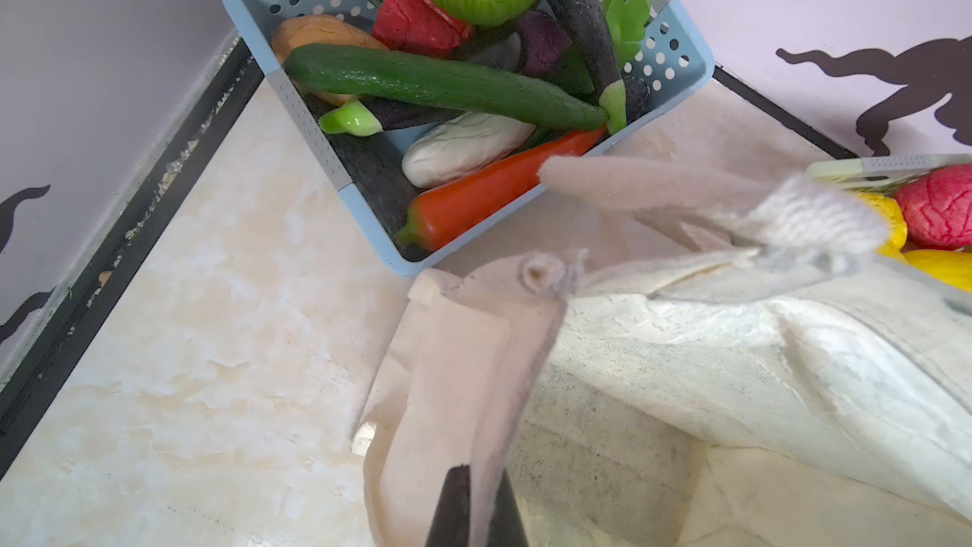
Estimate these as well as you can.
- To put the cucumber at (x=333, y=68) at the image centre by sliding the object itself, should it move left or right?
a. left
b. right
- b. right
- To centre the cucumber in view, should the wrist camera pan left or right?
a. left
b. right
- a. left
